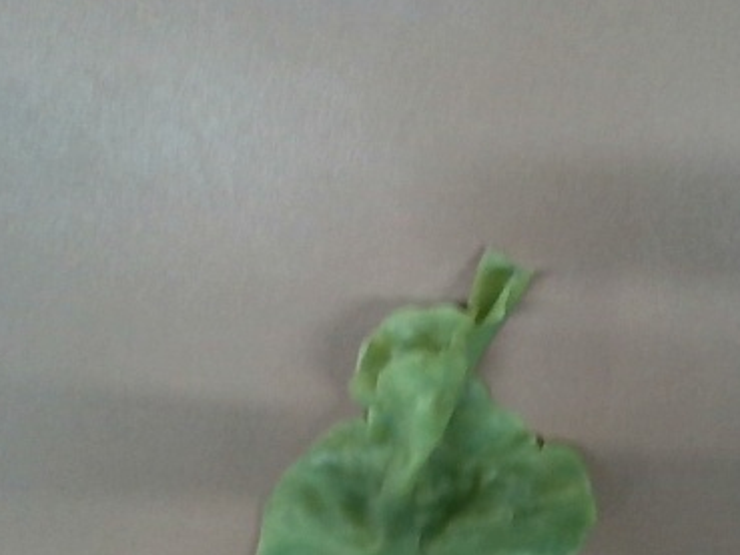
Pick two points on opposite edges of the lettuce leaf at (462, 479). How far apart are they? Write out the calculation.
Physical size ≈ 8.2 cm
Endpoints: (364, 419), (577, 550)
Apparent size = √((577 − 364)² + (550 − 419)²) = 250 px
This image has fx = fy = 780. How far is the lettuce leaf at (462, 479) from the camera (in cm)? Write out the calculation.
Depth = focal length × physical size ÷ apparent size = 780 × 8.2 ÷ 250 = 25.6 cm
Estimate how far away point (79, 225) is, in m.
0.236
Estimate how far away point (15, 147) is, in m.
0.230
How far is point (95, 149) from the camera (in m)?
0.230
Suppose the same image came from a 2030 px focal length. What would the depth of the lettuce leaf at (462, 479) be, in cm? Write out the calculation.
Depth = focal length × physical size ÷ apparent size = 2030 × 8.2 ÷ 250 = 66.6 cm
